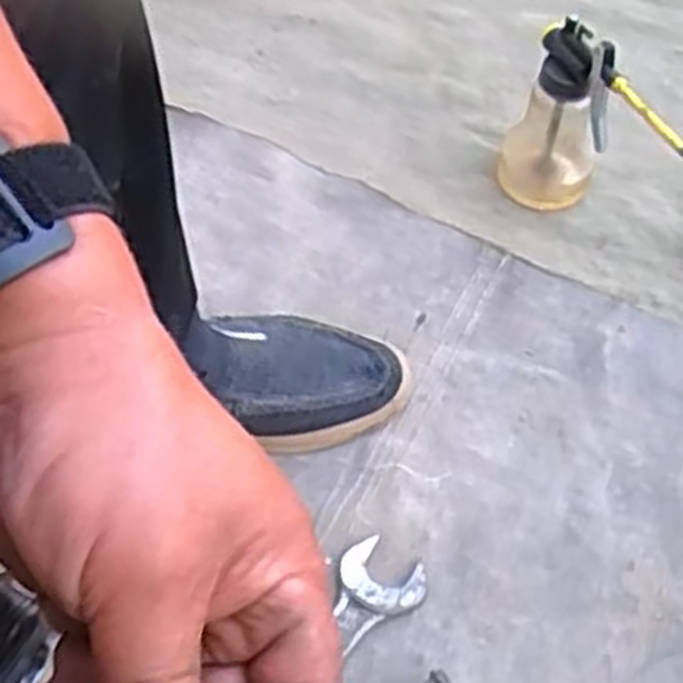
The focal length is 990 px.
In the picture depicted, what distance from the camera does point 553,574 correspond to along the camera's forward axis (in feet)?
2.120

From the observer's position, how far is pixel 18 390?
265mm

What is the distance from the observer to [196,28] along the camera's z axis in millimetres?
972

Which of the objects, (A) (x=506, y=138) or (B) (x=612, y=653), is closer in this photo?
(B) (x=612, y=653)

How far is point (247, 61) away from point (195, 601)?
757 mm

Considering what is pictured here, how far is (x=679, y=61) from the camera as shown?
91.0 centimetres

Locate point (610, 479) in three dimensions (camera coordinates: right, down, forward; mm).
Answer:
(189, 97, 681)

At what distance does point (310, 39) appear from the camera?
0.949m

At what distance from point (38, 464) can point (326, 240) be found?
57.9 cm

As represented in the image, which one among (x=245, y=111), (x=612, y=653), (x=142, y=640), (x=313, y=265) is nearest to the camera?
(x=142, y=640)

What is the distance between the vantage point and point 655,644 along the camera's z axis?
2.038ft

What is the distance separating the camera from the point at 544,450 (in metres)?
0.702

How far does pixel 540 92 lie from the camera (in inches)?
29.15

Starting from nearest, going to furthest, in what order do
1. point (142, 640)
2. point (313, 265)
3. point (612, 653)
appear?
point (142, 640)
point (612, 653)
point (313, 265)

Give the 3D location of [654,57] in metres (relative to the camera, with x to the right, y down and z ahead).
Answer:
(0.294, -0.266, 0.909)

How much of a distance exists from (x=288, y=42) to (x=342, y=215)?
0.217 meters

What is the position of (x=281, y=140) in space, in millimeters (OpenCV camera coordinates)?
(-51, -175, 883)

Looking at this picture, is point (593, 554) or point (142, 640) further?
point (593, 554)

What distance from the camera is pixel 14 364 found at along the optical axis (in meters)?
0.266

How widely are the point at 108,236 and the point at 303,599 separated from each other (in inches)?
4.46

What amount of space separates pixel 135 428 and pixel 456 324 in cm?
52.1

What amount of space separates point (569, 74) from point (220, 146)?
312 mm

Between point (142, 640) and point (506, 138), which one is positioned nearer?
point (142, 640)
